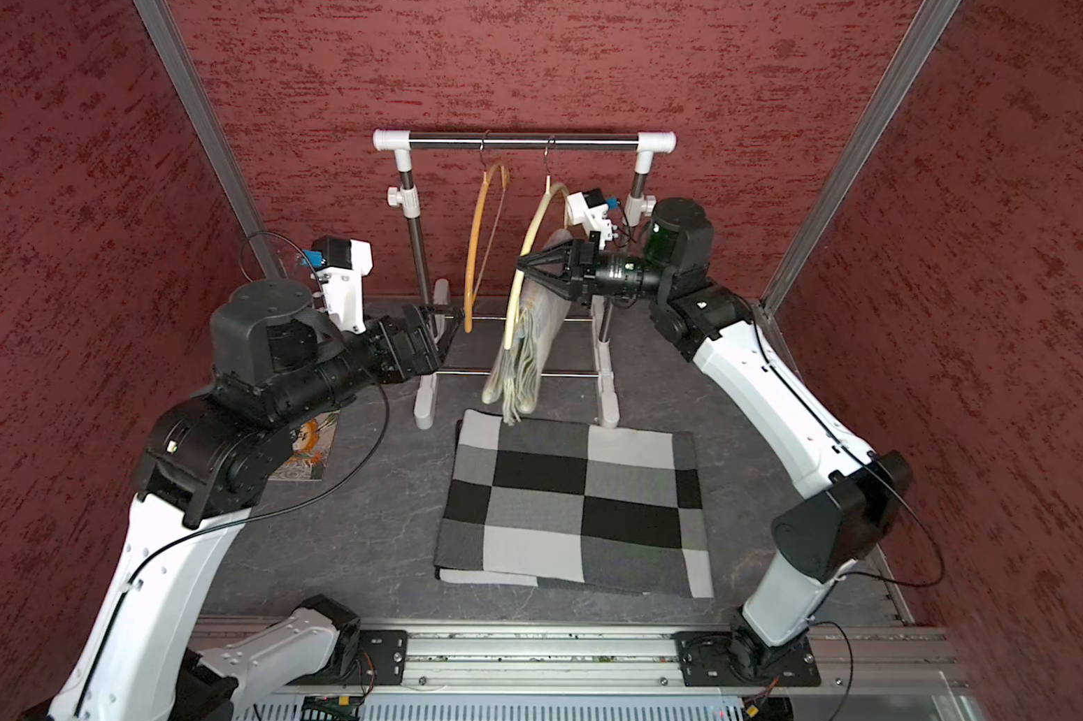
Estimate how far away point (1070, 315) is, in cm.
60.9
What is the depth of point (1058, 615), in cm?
61.8
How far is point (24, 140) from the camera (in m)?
0.59
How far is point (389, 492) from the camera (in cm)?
91.7
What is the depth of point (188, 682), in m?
0.44
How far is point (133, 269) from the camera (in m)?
0.76
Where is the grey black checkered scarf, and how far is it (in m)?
(614, 508), 0.898 m
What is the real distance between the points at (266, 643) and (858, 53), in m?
1.20
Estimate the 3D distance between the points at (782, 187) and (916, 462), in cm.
56.5
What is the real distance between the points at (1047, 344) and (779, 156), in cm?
52.7
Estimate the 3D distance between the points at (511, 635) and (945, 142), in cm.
101.6
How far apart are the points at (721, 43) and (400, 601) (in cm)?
104.0
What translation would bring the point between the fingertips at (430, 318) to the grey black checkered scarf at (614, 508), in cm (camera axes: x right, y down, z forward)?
27.6, 31.9, 33.8
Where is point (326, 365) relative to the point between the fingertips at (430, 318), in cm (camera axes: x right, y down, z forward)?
-7.0, 4.8, -12.4
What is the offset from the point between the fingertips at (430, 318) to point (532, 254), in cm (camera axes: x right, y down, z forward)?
11.8, -8.8, 9.5
